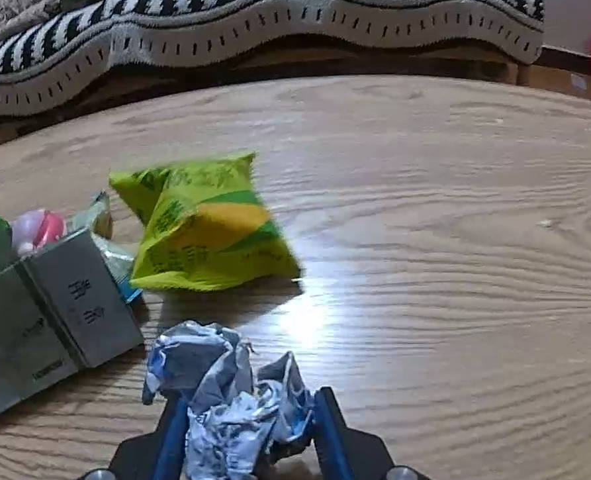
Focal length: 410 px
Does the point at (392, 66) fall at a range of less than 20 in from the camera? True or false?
False.

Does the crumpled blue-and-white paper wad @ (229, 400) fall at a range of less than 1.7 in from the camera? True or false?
False.

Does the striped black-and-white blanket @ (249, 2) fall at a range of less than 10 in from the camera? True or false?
False.

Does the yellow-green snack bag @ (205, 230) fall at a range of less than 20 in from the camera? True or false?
True.

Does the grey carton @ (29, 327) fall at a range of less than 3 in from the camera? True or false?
False.

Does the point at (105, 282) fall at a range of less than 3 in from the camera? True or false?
False.

